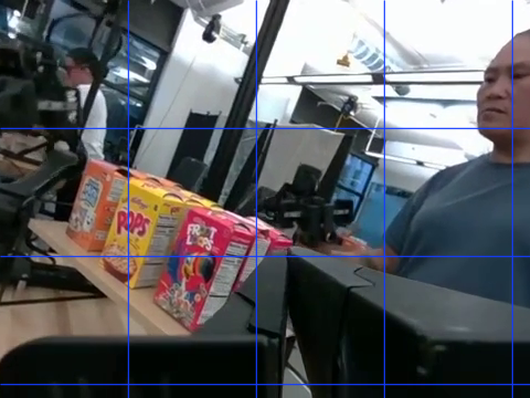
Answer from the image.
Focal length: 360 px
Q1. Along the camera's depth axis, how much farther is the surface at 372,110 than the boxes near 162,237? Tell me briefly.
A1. The surface at 372,110 sits 422.2cm further back.

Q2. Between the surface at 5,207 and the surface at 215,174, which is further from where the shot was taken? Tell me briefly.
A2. It's the surface at 215,174.

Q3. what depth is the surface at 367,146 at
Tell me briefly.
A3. About 491.9cm from the camera.

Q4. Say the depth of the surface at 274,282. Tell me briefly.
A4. Roughly 8.0cm from the viewpoint.

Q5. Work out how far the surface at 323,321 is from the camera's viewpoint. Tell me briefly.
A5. It's 6.4cm away.

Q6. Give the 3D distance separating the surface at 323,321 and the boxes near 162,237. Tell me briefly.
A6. Approximately 41.5cm.

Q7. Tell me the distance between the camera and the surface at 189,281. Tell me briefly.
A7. I'd estimate 40.3cm.

